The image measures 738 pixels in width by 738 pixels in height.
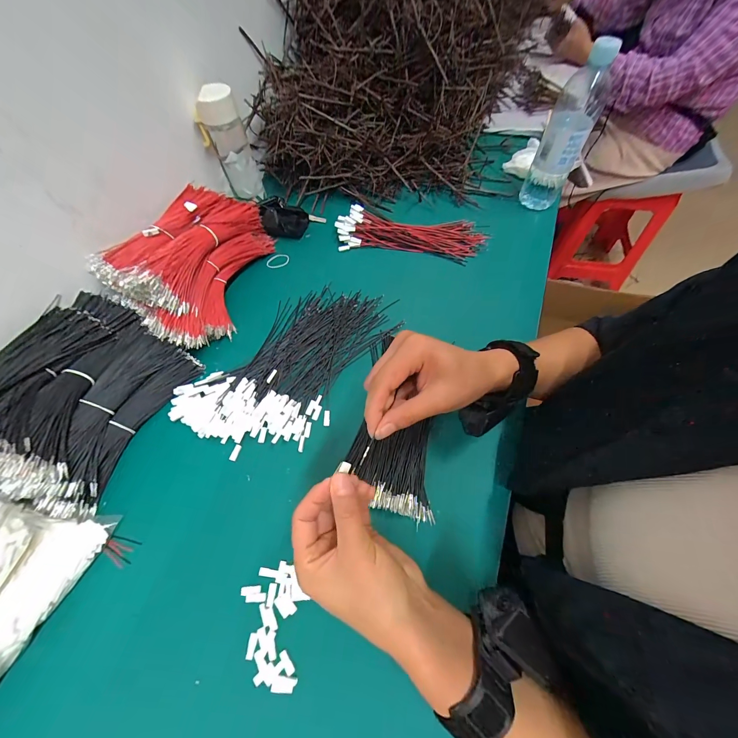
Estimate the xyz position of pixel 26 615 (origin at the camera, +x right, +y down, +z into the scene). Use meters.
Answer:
(-0.333, 0.240, 0.307)

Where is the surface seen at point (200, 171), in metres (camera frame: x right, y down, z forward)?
(-0.303, -0.356, 0.568)

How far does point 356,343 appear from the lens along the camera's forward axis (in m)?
0.465

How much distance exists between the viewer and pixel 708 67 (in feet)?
2.612

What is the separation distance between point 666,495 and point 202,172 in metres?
0.755

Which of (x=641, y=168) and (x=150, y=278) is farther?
(x=641, y=168)

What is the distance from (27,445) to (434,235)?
61.9 centimetres

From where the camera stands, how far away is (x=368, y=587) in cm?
21.6

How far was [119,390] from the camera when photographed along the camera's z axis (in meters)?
0.394

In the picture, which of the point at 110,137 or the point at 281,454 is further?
the point at 110,137

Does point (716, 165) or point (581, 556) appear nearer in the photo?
point (581, 556)

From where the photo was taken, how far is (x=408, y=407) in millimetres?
251

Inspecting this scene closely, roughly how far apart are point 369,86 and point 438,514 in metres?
0.706

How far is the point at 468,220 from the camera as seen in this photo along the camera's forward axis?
58.2cm

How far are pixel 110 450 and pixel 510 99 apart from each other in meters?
1.133

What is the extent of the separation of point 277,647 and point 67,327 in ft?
1.439

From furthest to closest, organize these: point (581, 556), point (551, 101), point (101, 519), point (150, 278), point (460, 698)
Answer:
point (551, 101) → point (150, 278) → point (101, 519) → point (581, 556) → point (460, 698)

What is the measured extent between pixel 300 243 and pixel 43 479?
47.8 cm

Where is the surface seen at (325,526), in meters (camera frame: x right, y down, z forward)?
(-0.036, 0.129, 0.258)

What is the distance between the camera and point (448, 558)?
0.332 metres

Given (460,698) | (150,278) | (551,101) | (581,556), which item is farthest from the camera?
(551,101)

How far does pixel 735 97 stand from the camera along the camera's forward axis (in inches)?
35.00

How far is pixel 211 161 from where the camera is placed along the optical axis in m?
0.551
